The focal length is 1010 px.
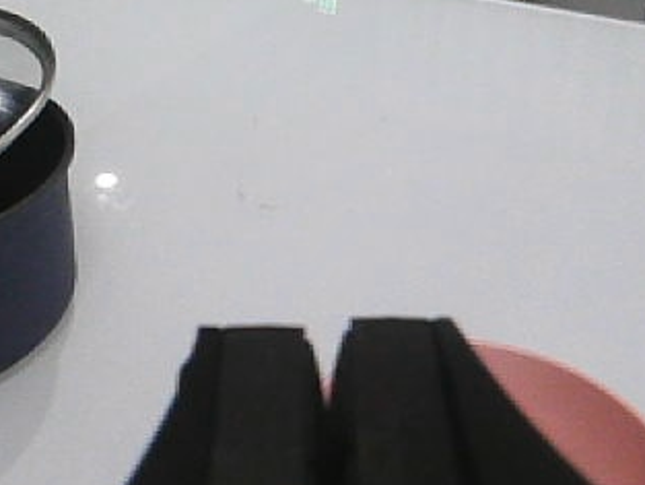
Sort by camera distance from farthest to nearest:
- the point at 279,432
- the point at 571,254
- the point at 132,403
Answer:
the point at 571,254, the point at 132,403, the point at 279,432

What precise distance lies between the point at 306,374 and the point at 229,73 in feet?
2.157

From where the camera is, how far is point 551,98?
0.717 m

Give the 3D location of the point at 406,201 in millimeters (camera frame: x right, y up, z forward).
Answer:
(50, 24, 598)

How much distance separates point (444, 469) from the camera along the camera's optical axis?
0.091 metres

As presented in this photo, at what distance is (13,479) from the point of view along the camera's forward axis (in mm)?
415

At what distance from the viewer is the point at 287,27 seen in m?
0.815

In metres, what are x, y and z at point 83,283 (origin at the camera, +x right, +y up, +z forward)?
(-0.121, -0.021, 0.520)

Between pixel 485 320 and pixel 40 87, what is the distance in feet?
0.790

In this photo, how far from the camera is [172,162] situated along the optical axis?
2.061 feet

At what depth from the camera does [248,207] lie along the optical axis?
0.585 metres

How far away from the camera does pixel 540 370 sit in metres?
0.397

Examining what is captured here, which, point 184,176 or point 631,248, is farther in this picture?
point 184,176

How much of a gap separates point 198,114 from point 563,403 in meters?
0.370

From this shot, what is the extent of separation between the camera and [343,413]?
10.0 centimetres

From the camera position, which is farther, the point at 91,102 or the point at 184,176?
the point at 91,102

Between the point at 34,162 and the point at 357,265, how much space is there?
6.92 inches

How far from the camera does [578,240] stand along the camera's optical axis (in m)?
0.570

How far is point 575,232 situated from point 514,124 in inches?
5.13

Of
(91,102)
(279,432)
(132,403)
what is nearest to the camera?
(279,432)

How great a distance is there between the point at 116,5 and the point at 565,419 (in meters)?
0.590

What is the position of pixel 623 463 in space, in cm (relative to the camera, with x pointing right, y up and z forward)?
(10.6, -7.6, 37.3)

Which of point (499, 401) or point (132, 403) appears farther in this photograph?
point (132, 403)
